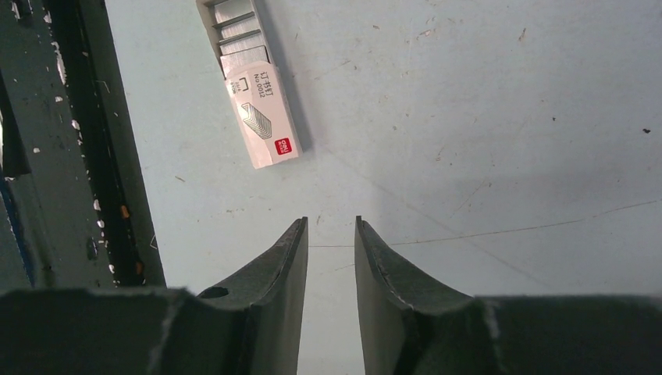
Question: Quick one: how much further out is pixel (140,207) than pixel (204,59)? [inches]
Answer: Roughly 1.6in

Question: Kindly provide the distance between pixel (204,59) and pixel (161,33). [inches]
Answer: Roughly 1.2in

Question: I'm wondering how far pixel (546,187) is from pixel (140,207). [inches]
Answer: Roughly 11.0in

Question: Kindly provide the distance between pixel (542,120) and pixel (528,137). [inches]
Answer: Roughly 0.5in

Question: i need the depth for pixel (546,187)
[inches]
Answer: Roughly 8.3in

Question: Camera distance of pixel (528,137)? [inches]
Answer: Roughly 8.1in

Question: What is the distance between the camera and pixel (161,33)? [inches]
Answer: Roughly 7.9in

